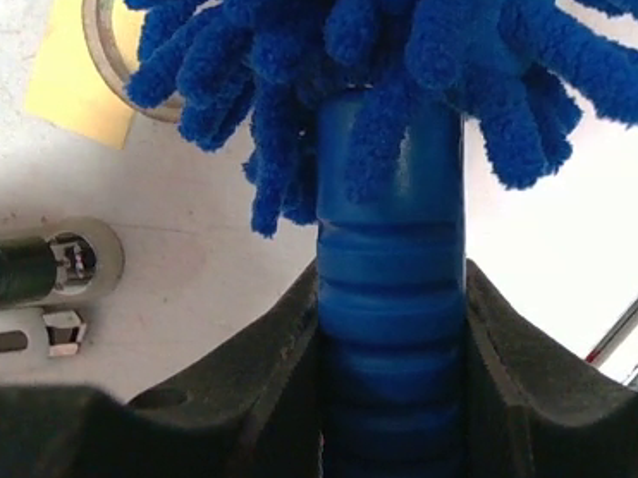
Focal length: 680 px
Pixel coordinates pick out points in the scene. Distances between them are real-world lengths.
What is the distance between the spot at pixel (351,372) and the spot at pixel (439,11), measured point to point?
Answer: 5.6 cm
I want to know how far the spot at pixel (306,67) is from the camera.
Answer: 9.8 cm
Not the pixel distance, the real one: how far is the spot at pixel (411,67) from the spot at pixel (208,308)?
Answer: 23.2 cm
